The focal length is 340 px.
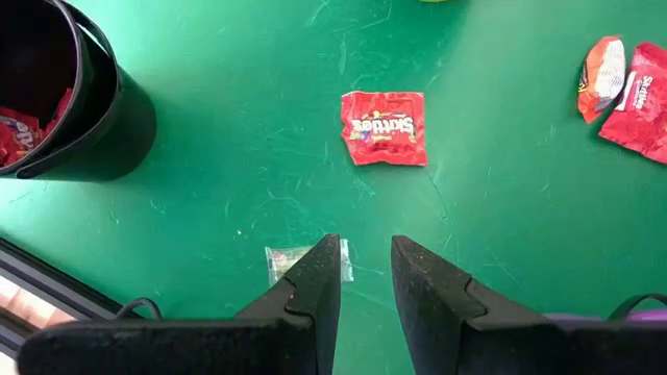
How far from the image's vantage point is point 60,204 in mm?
328

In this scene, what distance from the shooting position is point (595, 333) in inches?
1.39

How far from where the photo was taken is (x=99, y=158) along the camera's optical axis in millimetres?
273

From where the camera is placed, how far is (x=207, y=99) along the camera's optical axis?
0.336m

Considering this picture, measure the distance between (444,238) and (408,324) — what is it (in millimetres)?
232

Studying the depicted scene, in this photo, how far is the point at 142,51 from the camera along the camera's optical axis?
34.7cm

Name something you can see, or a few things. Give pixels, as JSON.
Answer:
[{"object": "small clear twist-wrapped sweet", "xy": [287, 264]}]

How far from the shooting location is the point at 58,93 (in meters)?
0.332

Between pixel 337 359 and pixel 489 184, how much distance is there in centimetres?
21.0

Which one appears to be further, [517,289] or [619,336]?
[517,289]

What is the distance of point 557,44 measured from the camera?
0.327 metres

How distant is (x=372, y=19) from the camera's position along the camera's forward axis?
340 millimetres

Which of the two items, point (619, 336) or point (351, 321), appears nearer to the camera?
point (619, 336)

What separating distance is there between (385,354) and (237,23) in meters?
0.353

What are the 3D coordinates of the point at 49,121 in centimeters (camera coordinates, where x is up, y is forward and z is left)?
(6.9, 33.2, 28.5)

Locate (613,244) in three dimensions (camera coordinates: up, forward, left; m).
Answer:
(-0.048, 0.300, -0.249)

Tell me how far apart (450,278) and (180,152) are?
31.7 cm

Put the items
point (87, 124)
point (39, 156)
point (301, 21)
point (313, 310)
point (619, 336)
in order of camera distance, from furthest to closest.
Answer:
point (301, 21) > point (87, 124) > point (39, 156) > point (313, 310) > point (619, 336)
